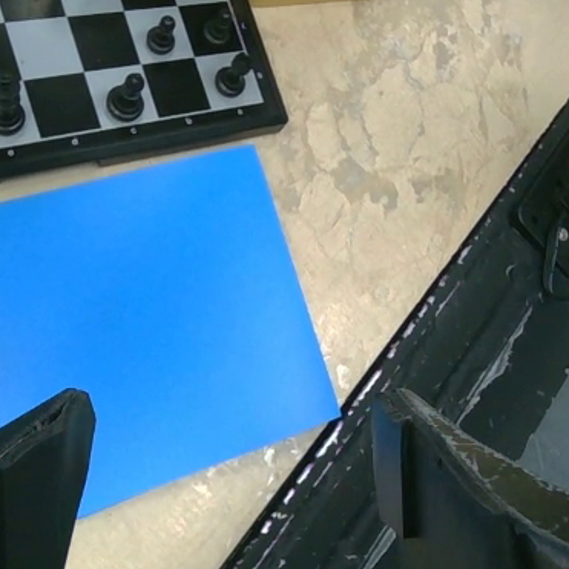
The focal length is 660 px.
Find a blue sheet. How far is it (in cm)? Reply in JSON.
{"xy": [109, 287], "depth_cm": 33.8}
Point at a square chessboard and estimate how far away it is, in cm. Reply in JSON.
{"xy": [23, 2], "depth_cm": 33.7}
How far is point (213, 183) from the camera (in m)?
0.363
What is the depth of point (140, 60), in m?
0.357
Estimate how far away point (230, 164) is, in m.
0.367
